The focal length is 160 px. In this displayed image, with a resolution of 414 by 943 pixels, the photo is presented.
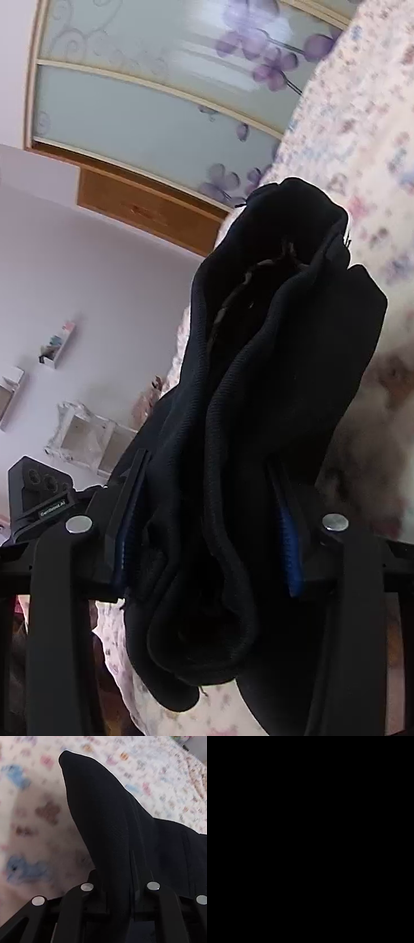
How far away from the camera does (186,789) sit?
67.2cm

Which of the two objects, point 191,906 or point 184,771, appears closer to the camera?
point 191,906

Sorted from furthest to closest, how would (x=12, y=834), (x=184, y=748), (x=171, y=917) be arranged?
(x=184, y=748)
(x=12, y=834)
(x=171, y=917)

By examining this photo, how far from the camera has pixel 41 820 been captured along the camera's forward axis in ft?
0.644

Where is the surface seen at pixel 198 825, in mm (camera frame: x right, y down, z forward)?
(383, -46, 565)

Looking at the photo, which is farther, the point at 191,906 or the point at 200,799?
the point at 200,799

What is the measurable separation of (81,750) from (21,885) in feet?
0.917

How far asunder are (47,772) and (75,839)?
11.6 cm

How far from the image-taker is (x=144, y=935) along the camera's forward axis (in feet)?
0.387

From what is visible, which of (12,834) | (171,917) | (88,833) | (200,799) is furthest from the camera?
(200,799)

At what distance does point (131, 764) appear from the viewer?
0.396 m

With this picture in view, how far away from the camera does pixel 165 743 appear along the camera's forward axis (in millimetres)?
813

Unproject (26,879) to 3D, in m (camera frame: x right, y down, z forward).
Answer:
(-0.085, 0.046, 0.157)

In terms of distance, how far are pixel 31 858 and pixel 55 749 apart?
0.665ft

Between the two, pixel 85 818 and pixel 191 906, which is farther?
pixel 85 818

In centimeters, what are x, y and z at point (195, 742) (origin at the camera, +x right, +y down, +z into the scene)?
(111.7, -116.5, 144.2)

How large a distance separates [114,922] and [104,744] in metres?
0.401

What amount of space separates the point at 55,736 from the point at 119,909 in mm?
321

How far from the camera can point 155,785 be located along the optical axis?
17.10 inches

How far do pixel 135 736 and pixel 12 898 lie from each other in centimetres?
69.1

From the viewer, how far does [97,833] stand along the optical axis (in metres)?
0.117

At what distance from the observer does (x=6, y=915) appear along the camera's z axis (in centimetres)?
12.9

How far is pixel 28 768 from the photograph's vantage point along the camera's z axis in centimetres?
20.5
